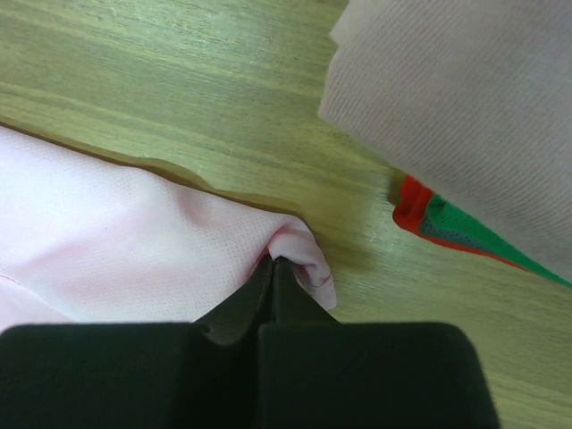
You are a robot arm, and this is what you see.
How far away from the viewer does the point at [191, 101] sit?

13.4 cm.

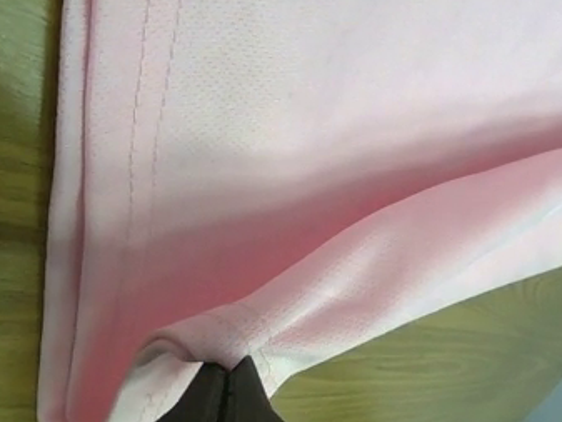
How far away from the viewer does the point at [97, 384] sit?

16.2 cm.

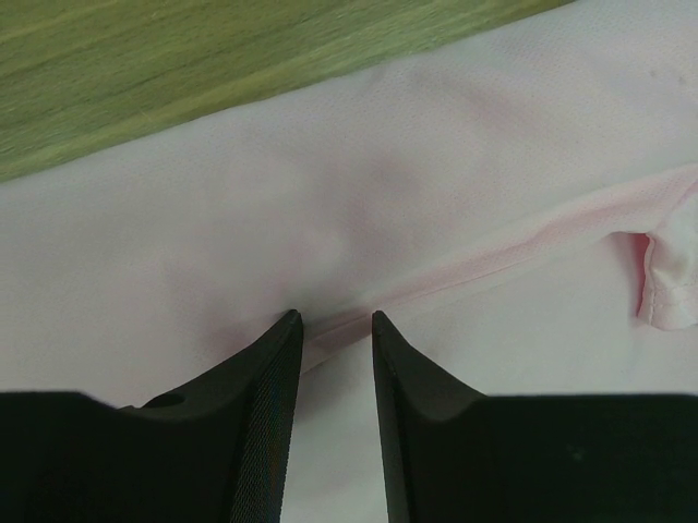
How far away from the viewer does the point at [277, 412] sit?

10.4 cm.

